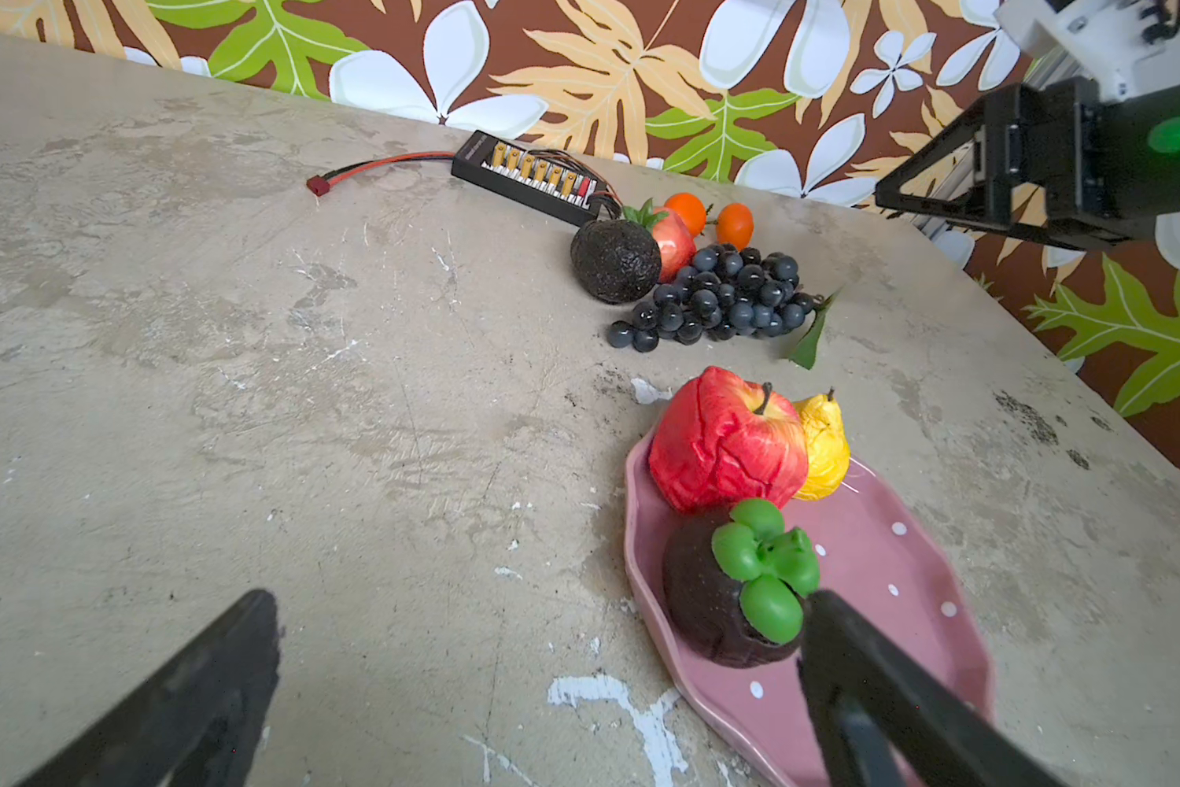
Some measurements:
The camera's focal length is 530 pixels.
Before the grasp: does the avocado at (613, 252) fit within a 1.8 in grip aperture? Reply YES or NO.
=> NO
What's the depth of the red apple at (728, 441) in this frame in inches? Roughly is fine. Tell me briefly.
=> It's 10 in away.
